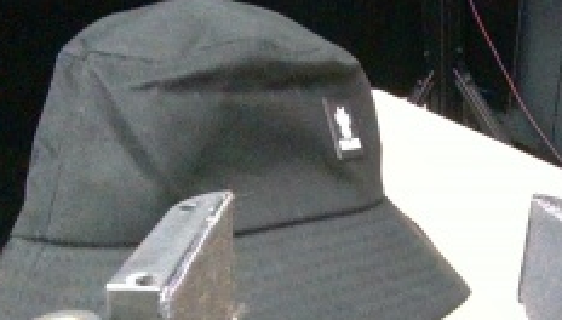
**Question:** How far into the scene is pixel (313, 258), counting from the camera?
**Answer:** Around 217 millimetres.

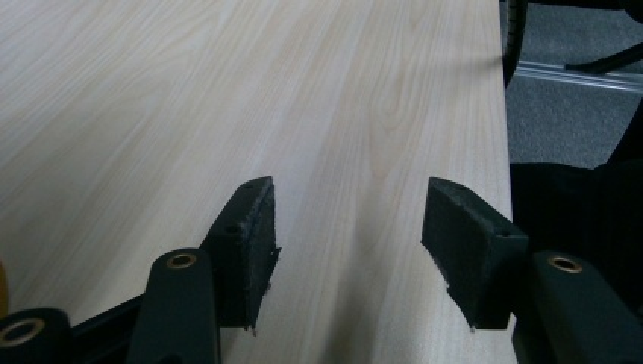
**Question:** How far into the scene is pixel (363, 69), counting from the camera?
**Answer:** Around 237 millimetres.

